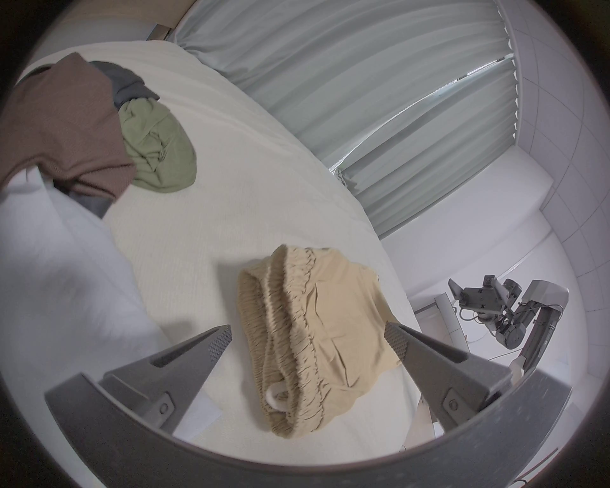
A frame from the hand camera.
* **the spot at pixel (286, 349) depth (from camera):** 10.6 cm
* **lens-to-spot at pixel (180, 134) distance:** 14.2 cm
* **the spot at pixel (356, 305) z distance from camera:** 26.5 cm
